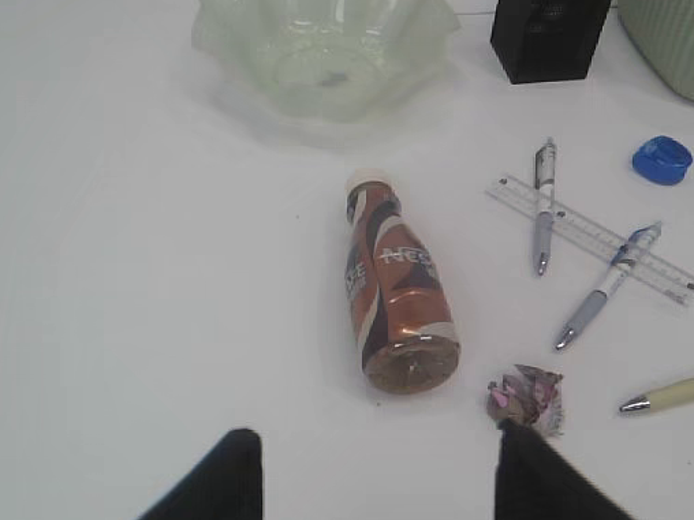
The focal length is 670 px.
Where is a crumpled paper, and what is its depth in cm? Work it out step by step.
Position in the image: (526, 397)
Edges: (489, 388), (561, 407)
Size in the image = sqrt((561 - 489)^2 + (407 - 388)^2) = 74 px
Physical size: about 4.2 cm
Distance = focal length * physical size / size in the image = 670 * 4.2 / 74 = 38.0 cm
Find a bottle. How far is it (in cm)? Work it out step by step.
Position in the image: (394, 288)
Edges: (348, 297), (437, 277)
Size in the image = sqrt((437 - 348)^2 + (297 - 277)^2) = 91 px
Physical size: about 5.3 cm
Distance = focal length * physical size / size in the image = 670 * 5.3 / 91 = 39.0 cm
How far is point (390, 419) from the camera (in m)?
0.390
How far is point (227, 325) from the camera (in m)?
0.425
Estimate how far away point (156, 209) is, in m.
0.485
